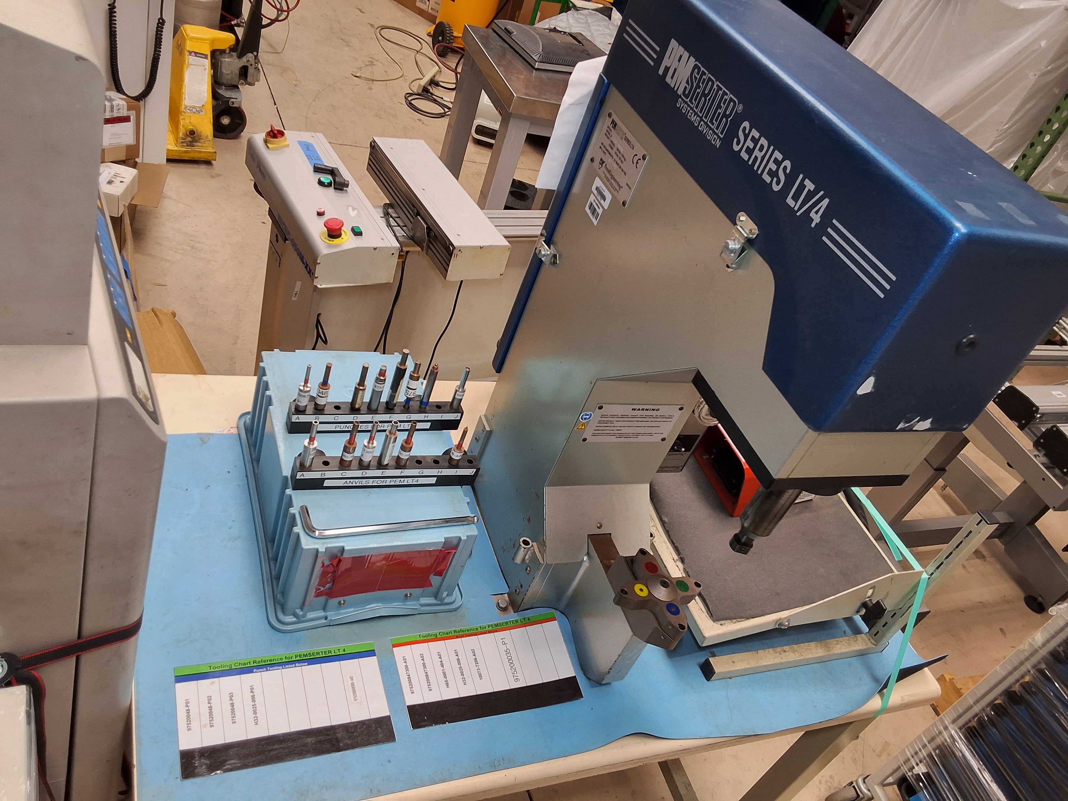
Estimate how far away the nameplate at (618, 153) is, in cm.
104.6
